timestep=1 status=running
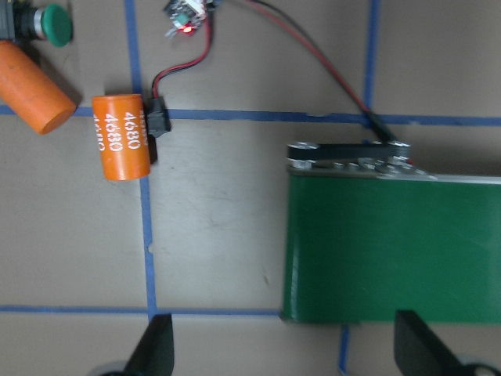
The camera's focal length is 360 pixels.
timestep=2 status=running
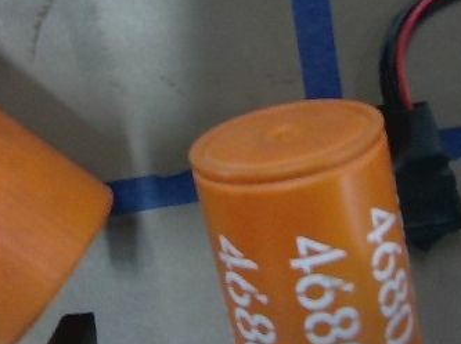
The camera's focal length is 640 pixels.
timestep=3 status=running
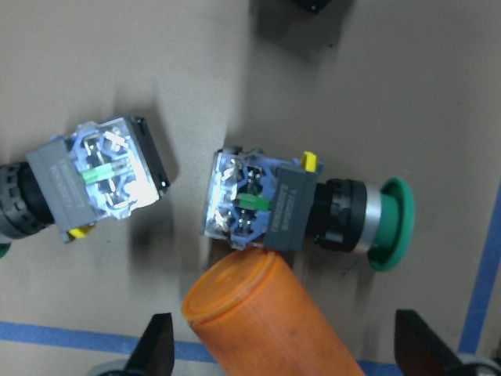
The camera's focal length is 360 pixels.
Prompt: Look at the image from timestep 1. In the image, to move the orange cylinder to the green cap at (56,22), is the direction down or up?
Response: Up.

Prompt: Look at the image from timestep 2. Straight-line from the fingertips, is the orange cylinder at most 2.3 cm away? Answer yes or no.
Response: No.

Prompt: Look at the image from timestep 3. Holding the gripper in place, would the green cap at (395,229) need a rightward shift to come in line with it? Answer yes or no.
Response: No.

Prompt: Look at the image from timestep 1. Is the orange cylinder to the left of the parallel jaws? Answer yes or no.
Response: Yes.

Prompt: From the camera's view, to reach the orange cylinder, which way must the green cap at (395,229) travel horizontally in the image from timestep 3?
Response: Left.

